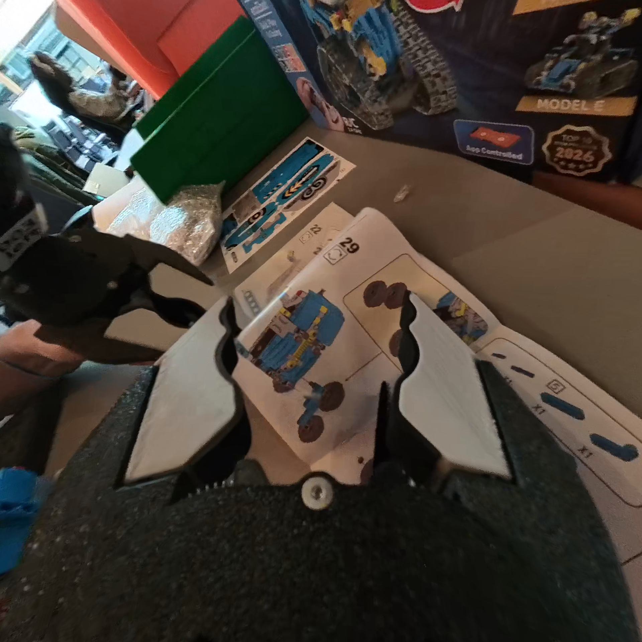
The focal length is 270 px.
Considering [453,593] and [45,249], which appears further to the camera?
[45,249]

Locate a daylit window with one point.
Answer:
[24, 62]

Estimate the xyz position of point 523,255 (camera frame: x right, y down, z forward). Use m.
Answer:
(0.112, -0.036, 0.148)

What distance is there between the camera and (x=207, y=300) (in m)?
0.190

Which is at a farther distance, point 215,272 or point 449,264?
point 215,272

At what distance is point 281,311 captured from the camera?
0.500 ft

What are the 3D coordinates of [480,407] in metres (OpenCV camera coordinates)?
(0.043, 0.023, 0.073)

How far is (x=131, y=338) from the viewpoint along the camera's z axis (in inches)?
6.61

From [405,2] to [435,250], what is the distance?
0.428 feet

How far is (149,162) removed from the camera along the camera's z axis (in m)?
0.322

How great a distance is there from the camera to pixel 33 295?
160mm

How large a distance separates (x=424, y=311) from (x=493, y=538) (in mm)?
81

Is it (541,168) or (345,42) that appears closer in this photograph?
(541,168)

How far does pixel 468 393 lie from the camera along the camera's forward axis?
0.252 feet

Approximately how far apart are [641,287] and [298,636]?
0.174 m

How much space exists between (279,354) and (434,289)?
92 millimetres

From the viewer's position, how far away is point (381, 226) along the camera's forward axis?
0.518 ft

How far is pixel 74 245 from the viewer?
0.178m
